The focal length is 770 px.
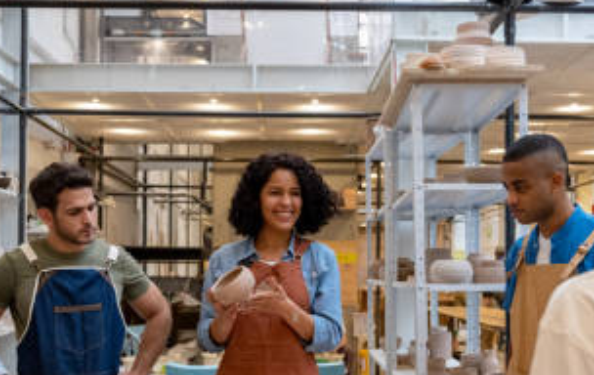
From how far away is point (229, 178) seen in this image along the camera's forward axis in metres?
11.3

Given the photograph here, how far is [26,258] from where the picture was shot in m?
2.49

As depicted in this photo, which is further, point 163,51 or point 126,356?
point 163,51

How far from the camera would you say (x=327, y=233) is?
11.0 metres

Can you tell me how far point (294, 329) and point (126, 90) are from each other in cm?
634

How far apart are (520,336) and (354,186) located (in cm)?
838

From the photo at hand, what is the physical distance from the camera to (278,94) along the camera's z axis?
27.5 ft

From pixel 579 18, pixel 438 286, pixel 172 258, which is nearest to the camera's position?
pixel 438 286

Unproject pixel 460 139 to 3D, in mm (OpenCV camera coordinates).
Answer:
(784, -225, 3750)

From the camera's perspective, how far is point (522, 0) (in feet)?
10.5

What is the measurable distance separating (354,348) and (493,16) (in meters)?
4.16

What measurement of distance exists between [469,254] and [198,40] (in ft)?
20.8

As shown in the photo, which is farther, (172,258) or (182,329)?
(172,258)

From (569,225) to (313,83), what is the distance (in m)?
6.02

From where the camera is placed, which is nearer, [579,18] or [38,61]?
[579,18]

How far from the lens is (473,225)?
12.0 feet

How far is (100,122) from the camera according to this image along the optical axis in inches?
383

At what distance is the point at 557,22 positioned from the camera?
664 centimetres

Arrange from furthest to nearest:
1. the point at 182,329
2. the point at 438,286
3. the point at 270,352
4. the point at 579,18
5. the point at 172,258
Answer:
1. the point at 172,258
2. the point at 182,329
3. the point at 579,18
4. the point at 438,286
5. the point at 270,352

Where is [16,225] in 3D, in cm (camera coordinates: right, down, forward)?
(-252, 34, 680)

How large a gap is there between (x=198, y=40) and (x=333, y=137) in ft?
8.05

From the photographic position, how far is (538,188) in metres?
2.38

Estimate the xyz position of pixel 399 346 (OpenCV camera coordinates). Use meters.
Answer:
(0.60, 0.93, 4.40)
